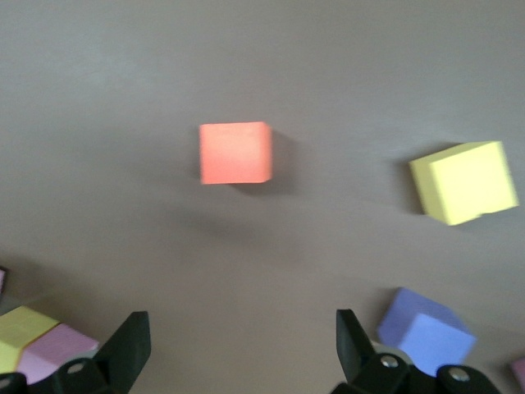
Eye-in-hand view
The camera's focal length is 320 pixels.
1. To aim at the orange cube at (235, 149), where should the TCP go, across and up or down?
16 millimeters to the left, then 89 millimeters up.
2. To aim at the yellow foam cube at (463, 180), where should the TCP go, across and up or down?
193 millimeters to the right, then 61 millimeters up.
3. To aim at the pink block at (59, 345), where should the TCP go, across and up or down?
249 millimeters to the left, then 154 millimeters down.
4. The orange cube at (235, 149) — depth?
Approx. 310 millimeters.
